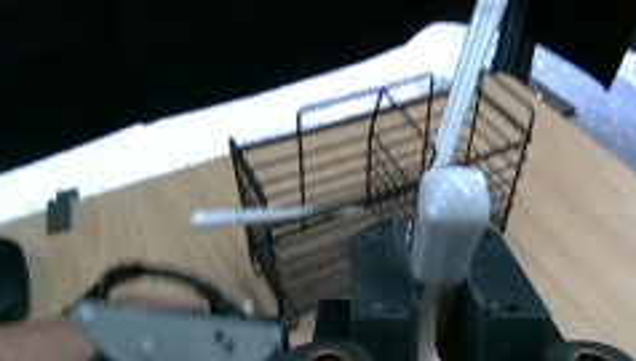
> Estimate the camera's range to pixel (631, 327). In millimeters, please.
427 millimeters from the camera.
> Please give distance of the basket at (380, 167) from pixel (450, 319). In millimeters, please.
Approximately 491 millimeters.
> Tell me the distance from the viewpoint to the basket at (380, 167). In millimeters, please.
It's roughly 576 millimeters from the lens.
> Distance of pixel (70, 255) from the lens? In millimeters, please.
Roughly 516 millimeters from the viewpoint.
> which of pixel (458, 110) and pixel (623, 97) does the camera see from farther away
Looks like pixel (623, 97).
> From this vantage point, how far off is pixel (450, 319)? In millimeters, please.
Around 89 millimeters.
> how far away is pixel (631, 327) from pixel (70, 127)
In millimeters, please.
About 1207 millimeters.
